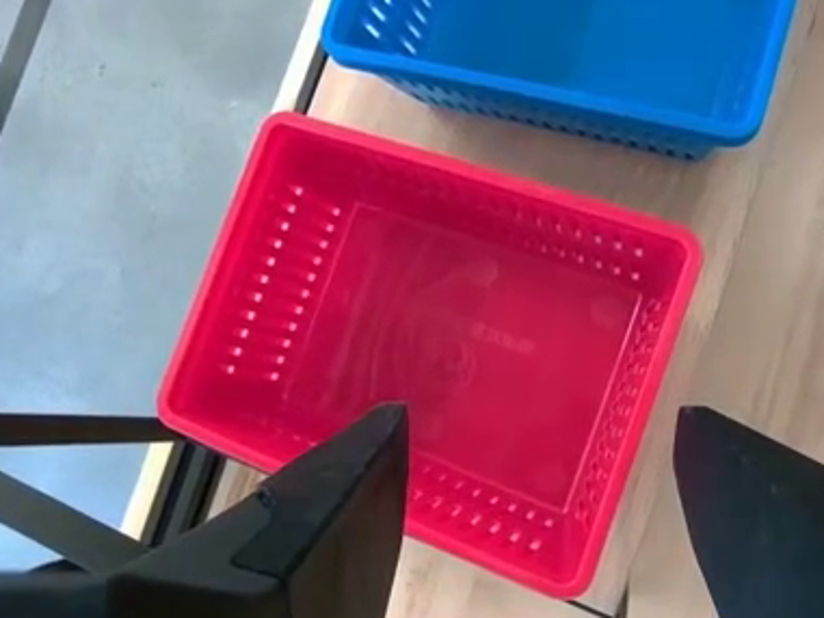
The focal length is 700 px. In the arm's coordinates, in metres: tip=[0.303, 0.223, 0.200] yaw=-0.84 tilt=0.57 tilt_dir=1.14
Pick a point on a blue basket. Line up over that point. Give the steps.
Blue basket: pixel (589, 29)
Spot straight below the gripper: (615, 439)
Offset right in the picture ~ -0.012 m
Offset up in the picture ~ 0.188 m
Picture right, in the arm's axes = (cos(yaw), sin(yaw)) = (cos(-0.84), sin(-0.84)) = (0.667, -0.745)
Picture up, in the arm's axes = (-sin(yaw), cos(yaw)) = (0.745, 0.667)
Move = offset right * picture right + offset up * picture up = -0.012 * (0.667, -0.745) + 0.188 * (0.745, 0.667) = (0.132, 0.134) m
Goal = tip + move = (0.303, 0.223) + (0.132, 0.134) = (0.435, 0.357) m
Distance to move = sqrt(0.132**2 + 0.134**2) = 0.188 m
Lined up already (within 0.02 m)? 0.188 >= 0.02, so no
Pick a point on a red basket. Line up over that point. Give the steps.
Red basket: pixel (446, 288)
Spot straight below the gripper: (615, 439)
Offset right in the picture ~ -0.076 m
Offset up in the picture ~ 0.065 m
Picture right, in the arm's axes = (cos(yaw), sin(yaw)) = (cos(-0.84), sin(-0.84)) = (0.667, -0.745)
Picture up, in the arm's axes = (-sin(yaw), cos(yaw)) = (0.745, 0.667)
Move = offset right * picture right + offset up * picture up = -0.076 * (0.667, -0.745) + 0.065 * (0.745, 0.667) = (-0.002, 0.100) m
Goal = tip + move = (0.303, 0.223) + (-0.002, 0.100) = (0.301, 0.323) m
Distance to move = sqrt((-0.002)**2 + 0.100**2) = 0.100 m
Lined up already (within 0.02 m)? 0.100 >= 0.02, so no
